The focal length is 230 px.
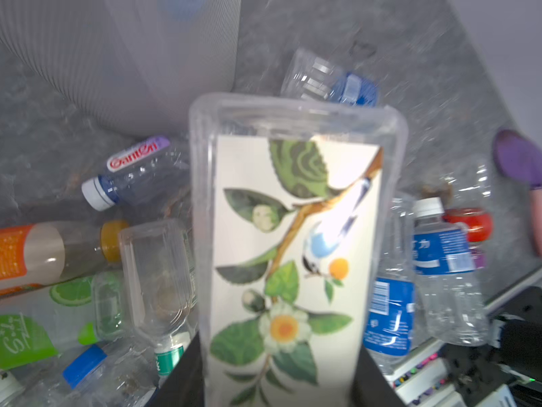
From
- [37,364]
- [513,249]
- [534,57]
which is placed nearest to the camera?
[37,364]

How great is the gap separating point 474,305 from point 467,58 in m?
0.417

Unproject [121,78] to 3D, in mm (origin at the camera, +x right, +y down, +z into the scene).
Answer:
(-119, -93, 180)

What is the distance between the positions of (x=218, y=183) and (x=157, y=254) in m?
0.200

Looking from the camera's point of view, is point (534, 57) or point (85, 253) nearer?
point (85, 253)

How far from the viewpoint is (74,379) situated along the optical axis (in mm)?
204

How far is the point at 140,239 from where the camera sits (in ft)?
0.723

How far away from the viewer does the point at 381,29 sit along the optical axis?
39.9 centimetres

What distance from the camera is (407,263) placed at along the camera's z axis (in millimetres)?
261

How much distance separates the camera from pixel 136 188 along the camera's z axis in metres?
0.246

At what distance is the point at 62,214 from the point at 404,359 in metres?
0.455

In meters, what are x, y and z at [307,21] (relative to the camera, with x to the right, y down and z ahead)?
(0.059, -0.281, 0.374)

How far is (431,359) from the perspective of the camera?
0.312 metres

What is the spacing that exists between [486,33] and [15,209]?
32.02 inches

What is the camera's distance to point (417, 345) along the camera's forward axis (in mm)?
307

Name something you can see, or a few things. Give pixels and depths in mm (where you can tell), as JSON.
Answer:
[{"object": "lime-labelled bottle", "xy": [20, 338], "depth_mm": 191}, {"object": "clear square bottle", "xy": [295, 226]}]

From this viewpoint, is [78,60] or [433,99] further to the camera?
[433,99]

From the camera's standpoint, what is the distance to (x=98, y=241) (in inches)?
9.02
